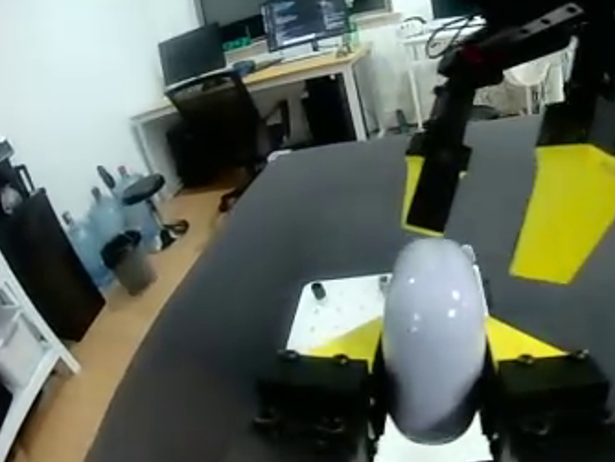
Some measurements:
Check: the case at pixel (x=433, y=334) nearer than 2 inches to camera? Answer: no
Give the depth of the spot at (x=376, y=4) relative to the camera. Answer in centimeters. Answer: About 250.6 centimeters from the camera.
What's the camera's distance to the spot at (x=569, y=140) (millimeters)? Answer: It's about 74 millimeters away.
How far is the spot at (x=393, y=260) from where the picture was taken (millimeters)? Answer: Looks like 363 millimeters.
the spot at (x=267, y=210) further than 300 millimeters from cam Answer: yes
